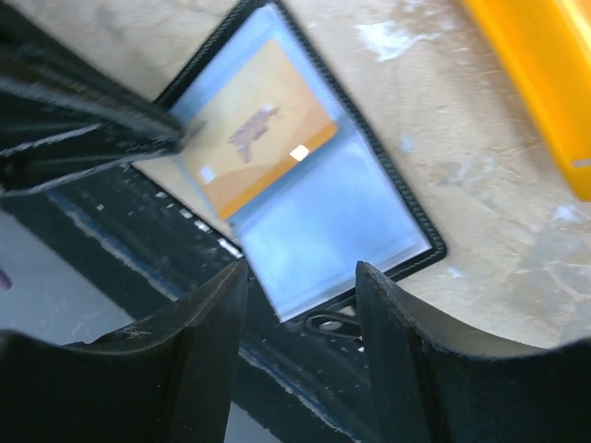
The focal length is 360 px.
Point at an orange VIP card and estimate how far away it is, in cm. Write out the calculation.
Location: (265, 120)
Edge pixels: (219, 91), (282, 174)
Size in the image = sqrt((282 - 219)^2 + (174 - 91)^2) = 104 px
Actual size: about 5.4 cm
Distance from the camera = focal length * actual size / size in the image = 360 * 5.4 / 104 = 18.7 cm
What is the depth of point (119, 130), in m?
0.16
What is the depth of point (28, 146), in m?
0.15
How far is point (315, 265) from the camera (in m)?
0.19
